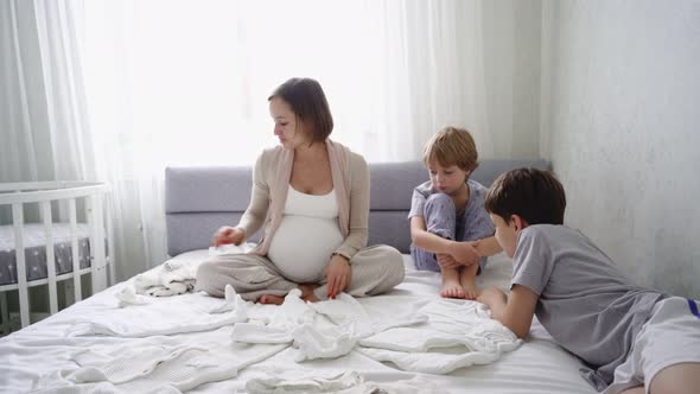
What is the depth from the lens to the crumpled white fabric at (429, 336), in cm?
109.5
